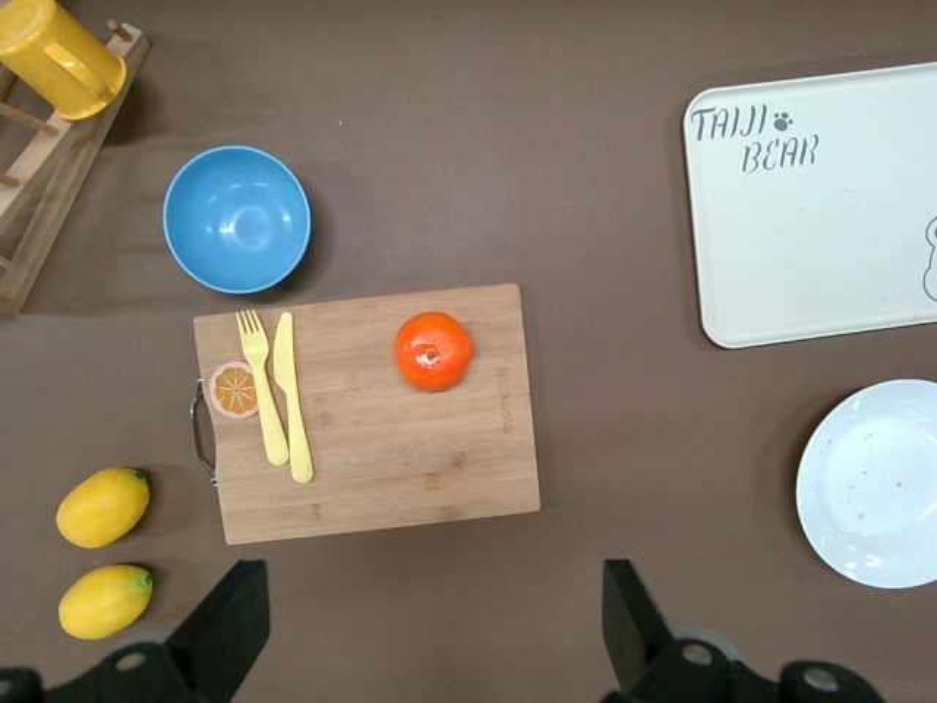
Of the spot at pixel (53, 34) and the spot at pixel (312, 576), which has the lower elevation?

spot at pixel (312, 576)

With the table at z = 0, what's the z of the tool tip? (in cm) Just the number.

42.6

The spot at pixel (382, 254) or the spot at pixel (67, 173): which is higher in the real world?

spot at pixel (67, 173)

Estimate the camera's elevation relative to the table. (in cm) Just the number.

58.5

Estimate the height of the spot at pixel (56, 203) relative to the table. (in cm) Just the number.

2.2

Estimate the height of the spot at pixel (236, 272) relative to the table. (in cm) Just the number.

2.1

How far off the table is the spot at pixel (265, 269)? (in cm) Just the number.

1.6

